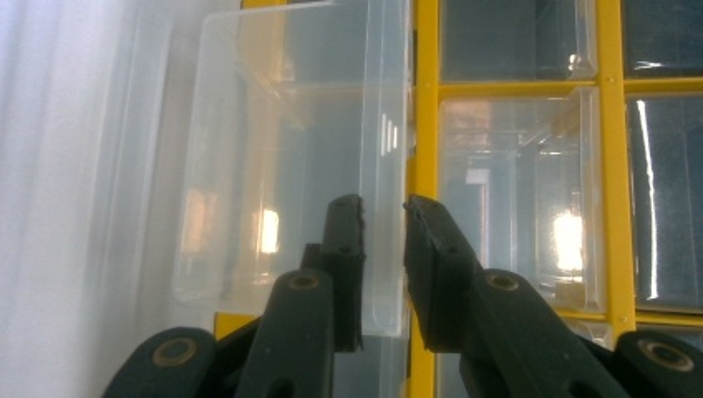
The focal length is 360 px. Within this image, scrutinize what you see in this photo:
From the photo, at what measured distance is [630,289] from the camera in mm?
173

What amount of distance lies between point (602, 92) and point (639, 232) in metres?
0.075

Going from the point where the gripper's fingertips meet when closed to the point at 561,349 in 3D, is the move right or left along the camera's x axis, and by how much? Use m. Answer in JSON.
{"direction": "right", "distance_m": 0.021}

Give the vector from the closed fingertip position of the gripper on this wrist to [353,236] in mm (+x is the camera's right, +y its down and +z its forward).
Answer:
(-8, 2, -33)

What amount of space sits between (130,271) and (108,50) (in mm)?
83

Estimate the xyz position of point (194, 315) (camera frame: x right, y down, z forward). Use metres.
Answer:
(-0.071, 0.054, 0.164)

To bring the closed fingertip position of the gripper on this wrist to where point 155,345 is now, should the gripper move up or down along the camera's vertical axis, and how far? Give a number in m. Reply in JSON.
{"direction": "down", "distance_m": 0.017}

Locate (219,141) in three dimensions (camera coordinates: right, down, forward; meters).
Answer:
(-0.046, -0.020, 0.126)

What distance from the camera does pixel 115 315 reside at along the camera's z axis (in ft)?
0.443

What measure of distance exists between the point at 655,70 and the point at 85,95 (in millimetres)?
262

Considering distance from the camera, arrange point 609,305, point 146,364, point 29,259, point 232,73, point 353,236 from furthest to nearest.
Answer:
point 609,305
point 232,73
point 29,259
point 353,236
point 146,364

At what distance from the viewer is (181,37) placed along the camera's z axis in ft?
0.550

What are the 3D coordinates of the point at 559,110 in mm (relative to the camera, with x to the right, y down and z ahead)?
(115, -49, 198)

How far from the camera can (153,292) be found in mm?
155

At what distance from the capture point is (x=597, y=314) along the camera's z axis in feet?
0.584

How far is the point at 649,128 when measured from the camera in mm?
188

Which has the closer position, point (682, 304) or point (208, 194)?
point (208, 194)

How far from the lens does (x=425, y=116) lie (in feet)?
0.660

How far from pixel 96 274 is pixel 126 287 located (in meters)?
0.016

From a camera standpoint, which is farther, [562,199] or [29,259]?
[562,199]

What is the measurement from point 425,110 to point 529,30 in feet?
0.265

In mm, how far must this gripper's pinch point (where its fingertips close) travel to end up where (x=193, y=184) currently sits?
62

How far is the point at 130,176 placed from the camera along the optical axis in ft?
0.462

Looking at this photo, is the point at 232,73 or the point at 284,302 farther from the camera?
the point at 232,73

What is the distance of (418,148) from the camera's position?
19.9cm

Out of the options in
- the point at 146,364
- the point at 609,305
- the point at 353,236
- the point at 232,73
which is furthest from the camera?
the point at 609,305

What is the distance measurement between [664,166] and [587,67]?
65 mm
